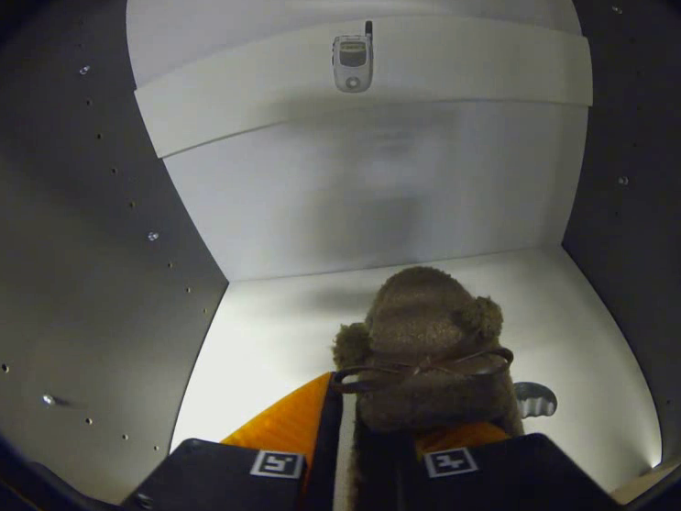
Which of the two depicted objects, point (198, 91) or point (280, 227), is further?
point (280, 227)

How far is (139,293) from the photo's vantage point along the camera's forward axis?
0.175m

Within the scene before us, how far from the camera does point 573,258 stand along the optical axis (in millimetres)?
223

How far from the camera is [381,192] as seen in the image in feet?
0.726

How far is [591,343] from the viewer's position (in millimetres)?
155

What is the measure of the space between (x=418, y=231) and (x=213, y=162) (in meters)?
0.179

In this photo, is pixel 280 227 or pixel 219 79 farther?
pixel 280 227

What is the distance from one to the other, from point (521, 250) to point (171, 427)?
35.0 centimetres

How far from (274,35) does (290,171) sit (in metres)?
0.118

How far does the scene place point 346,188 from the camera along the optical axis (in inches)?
8.69

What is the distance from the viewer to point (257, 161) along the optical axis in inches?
8.19

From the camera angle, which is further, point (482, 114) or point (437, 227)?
point (437, 227)

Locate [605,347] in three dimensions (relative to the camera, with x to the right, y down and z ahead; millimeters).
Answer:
(193, 79, 146)

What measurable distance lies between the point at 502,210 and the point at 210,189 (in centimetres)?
24.4

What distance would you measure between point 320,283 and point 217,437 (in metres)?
0.176

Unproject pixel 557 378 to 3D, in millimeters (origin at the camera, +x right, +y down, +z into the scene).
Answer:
(143, 96, 146)

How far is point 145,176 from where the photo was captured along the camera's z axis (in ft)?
0.623

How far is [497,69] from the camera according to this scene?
5.66 inches

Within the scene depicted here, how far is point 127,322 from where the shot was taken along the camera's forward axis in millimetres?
157

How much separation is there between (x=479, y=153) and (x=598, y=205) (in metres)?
0.113

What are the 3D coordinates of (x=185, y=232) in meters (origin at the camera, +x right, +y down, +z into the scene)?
(-0.137, -0.023, 0.239)
